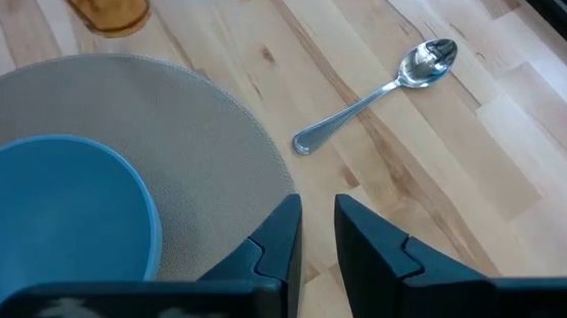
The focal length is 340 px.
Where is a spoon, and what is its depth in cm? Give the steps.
Location: (429, 60)
Edges: (296, 150), (455, 44)
Size in the image = sqrt((455 - 296)^2 + (150 - 44)^2) = 191 px
Actual size: about 17.9 cm
Distance from the camera = focal length * actual size / size in the image = 340 * 17.9 / 191 = 31.9 cm
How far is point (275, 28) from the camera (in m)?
0.342
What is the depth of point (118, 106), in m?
0.311
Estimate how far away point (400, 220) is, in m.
0.284
